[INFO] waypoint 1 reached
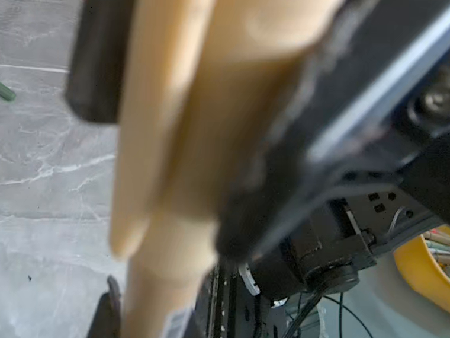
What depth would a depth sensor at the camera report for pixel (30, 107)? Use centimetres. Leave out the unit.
39.9
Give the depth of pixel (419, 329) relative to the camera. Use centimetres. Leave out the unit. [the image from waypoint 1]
74.3
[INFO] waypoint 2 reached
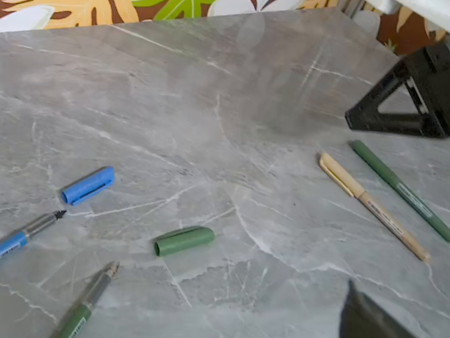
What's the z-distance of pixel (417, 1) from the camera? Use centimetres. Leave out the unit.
33.9
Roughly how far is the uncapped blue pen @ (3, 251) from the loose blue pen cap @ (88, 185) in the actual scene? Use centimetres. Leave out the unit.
9.4
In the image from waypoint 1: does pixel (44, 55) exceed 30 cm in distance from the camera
Yes.
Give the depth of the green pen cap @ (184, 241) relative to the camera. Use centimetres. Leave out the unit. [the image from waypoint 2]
38.4
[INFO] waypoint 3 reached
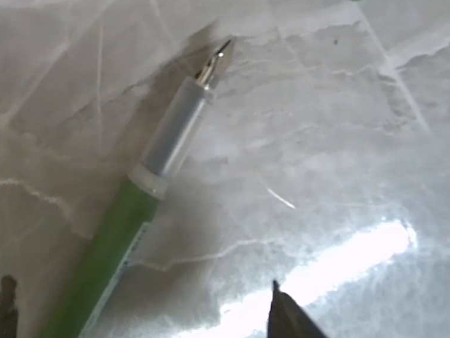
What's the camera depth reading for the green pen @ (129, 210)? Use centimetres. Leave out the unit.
10.7
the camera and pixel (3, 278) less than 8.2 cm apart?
No.
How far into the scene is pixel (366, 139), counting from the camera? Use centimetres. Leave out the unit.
13.3
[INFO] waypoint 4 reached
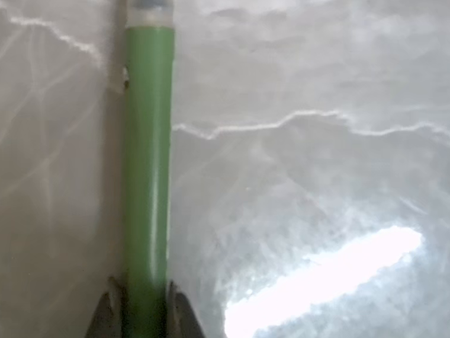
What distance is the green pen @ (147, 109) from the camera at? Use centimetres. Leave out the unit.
8.8
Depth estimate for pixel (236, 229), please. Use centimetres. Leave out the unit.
10.8
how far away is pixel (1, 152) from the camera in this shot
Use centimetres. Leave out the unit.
8.8
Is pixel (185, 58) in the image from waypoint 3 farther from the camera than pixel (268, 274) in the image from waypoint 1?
No.
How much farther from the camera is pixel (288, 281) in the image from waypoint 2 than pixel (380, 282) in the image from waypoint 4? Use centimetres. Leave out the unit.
28.8
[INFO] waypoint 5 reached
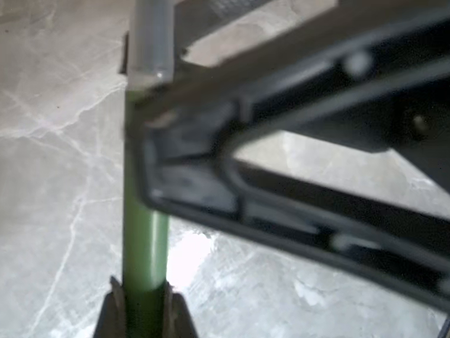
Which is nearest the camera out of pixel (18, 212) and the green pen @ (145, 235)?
green pen @ (145, 235)
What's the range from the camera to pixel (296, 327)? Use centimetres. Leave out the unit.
24.6
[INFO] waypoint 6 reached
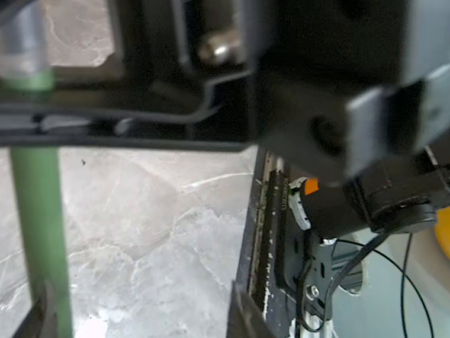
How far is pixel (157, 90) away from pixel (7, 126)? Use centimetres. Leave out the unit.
3.4
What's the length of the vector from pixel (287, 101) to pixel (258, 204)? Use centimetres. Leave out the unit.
35.9
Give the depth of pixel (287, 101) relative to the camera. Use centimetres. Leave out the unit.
8.6
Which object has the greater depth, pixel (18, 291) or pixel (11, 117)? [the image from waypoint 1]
pixel (11, 117)
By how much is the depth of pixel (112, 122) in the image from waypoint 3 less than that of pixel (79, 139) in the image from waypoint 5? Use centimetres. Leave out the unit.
6.3
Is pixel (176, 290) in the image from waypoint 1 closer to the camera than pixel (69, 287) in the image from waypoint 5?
Yes.
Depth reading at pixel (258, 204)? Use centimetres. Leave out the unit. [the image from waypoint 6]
44.2
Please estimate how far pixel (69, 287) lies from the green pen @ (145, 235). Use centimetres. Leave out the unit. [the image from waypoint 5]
9.7
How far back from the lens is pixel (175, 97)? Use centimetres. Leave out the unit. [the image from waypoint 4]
9.7
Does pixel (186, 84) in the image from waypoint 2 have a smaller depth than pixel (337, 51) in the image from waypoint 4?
No.
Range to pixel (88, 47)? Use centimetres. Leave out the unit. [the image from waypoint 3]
10.3
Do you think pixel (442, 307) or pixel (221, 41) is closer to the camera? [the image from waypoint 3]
pixel (221, 41)
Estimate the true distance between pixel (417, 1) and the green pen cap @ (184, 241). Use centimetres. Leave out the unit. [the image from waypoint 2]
27.1
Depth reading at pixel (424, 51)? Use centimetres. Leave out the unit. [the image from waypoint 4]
11.4
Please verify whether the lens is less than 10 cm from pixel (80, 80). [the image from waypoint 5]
No.
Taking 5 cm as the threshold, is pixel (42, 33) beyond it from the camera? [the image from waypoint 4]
Yes.
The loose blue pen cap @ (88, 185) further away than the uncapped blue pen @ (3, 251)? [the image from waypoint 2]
Yes.
